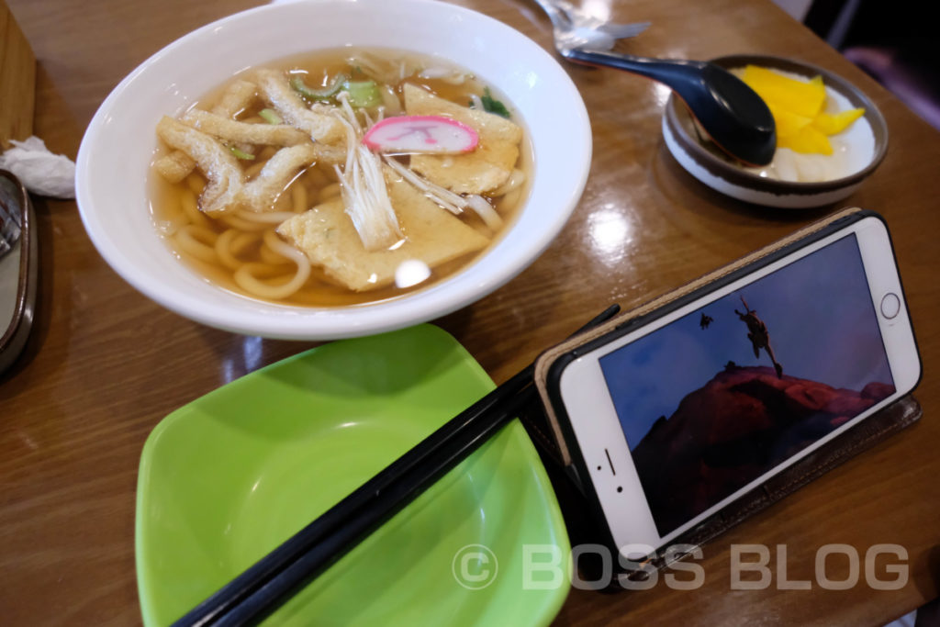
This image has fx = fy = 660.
The smartphone at 736,381 length? A rough figure will do.

~5 inches

The small ceramic dish at 756,181 length? A rough figure will do.

~4 inches

The fried tofu slice at 381,265 length? A rough figure will do.

~3 inches

The tan leather phone case length? A rough figure will do.

~5 inches

To pick up the fried tofu slice at 381,265, how wide is it across? A rough figure will do.

~2 inches

How wide is the smartphone at 736,381, for grasping purposes? A rough figure will do.

~3 inches

Camera-wise, the black spoon at 704,101 or the tan leather phone case, which is closer?

The tan leather phone case

